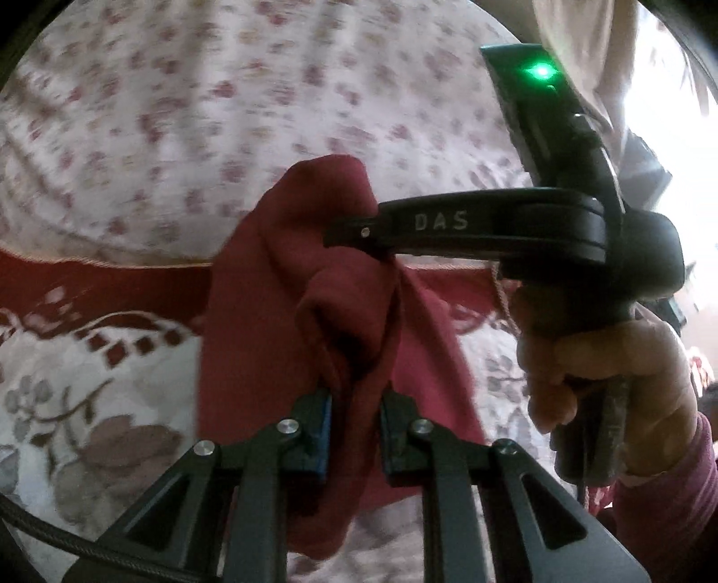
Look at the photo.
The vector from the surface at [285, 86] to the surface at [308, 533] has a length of 16.2 inches.
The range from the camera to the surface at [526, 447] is 9.3 inches.
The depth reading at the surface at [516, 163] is 18.3 inches.
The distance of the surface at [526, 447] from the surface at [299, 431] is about 11.6 inches.
